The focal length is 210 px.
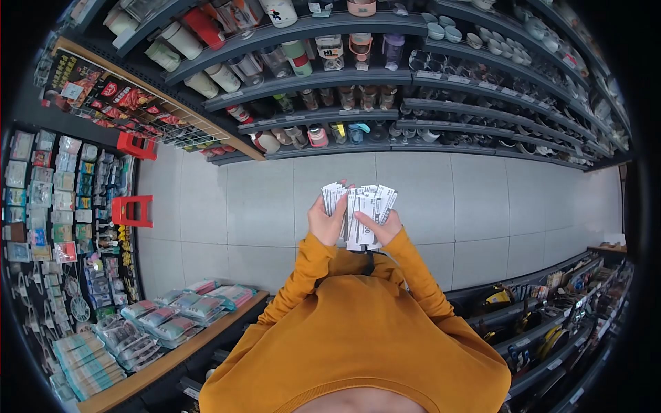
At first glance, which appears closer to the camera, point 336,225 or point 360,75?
point 336,225

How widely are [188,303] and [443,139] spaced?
6.229 feet

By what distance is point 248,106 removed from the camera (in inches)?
36.79

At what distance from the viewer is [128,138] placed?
4.864 feet

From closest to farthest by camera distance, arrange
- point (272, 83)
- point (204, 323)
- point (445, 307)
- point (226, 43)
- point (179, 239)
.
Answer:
point (445, 307)
point (226, 43)
point (272, 83)
point (204, 323)
point (179, 239)

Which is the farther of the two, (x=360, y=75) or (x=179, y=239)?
(x=179, y=239)

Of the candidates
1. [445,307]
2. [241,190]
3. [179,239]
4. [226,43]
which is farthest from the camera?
[179,239]

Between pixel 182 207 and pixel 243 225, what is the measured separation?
2.445 ft

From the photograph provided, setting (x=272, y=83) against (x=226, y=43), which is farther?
(x=272, y=83)

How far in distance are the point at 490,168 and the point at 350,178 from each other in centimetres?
120.1

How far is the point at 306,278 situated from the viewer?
0.376 m

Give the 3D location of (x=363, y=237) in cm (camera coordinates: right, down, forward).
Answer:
(9.0, 5.3, 41.9)

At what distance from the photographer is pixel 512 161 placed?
1218 millimetres

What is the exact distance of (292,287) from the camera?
387mm

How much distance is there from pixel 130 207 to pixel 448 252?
3.221 m

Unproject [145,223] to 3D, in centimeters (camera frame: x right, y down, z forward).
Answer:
(-198.3, 14.0, 180.5)

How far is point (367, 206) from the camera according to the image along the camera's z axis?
1.291 feet

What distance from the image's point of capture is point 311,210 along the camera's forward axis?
0.390m

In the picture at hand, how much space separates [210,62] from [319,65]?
16.12 inches

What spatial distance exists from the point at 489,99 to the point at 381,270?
37.96 inches

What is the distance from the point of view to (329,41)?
1.622 feet

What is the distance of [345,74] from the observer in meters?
0.666

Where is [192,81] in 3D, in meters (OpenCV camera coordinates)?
(-0.499, -0.515, 0.608)
